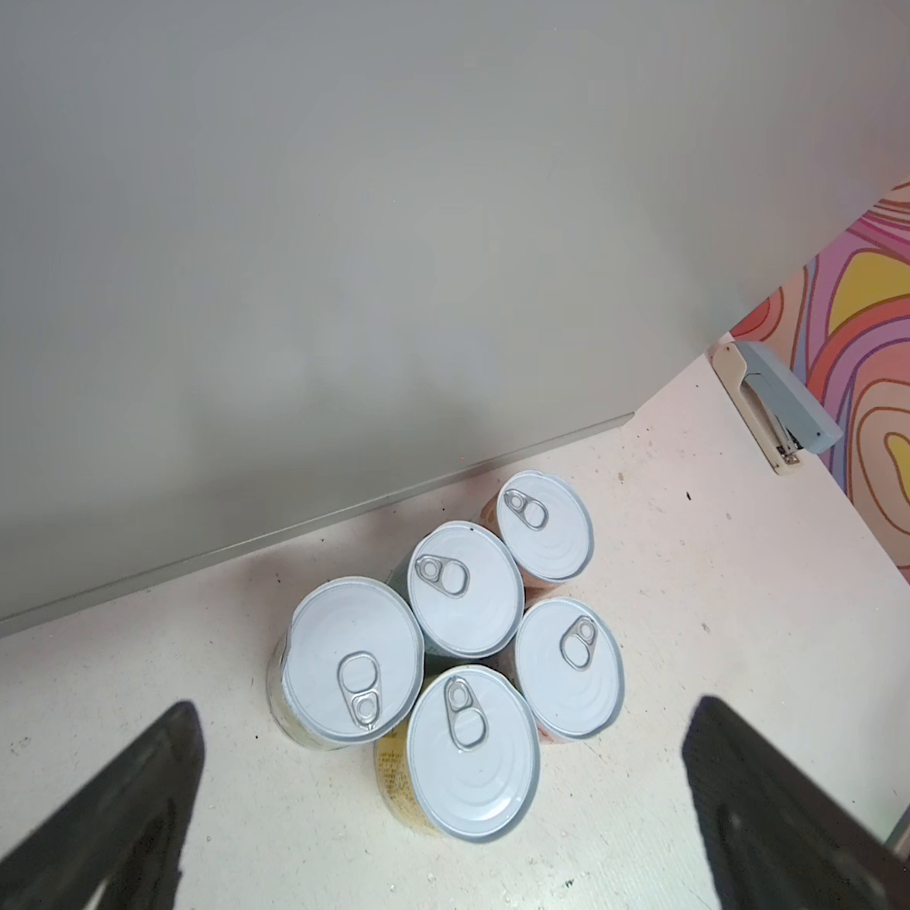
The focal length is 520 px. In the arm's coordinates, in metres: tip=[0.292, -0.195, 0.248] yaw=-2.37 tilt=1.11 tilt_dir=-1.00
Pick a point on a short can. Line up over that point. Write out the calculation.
Short can: pixel (343, 679)
Where the gripper would land: (269, 794)
Gap right in the image ≈ 0.020 m
Gap up in the image ≈ 0.043 m
Image right, in the arm's axes = (cos(yaw), sin(yaw)) = (cos(-2.37), sin(-2.37)) = (-0.717, -0.697)
Image up, in the arm's axes = (-sin(yaw), cos(yaw)) = (0.697, -0.717)
Move = gap right × image right + gap up × image up = 0.020 × (-0.717, -0.697) + 0.043 × (0.697, -0.717) = (0.016, -0.045) m
Target = tip + move = (0.292, -0.195) + (0.016, -0.045) = (0.308, -0.240) m
Length of the move = √(0.016² + (-0.045)²) = 0.048 m
Lined up already (within 0.02 m)? 0.048 ≥ 0.02, so no
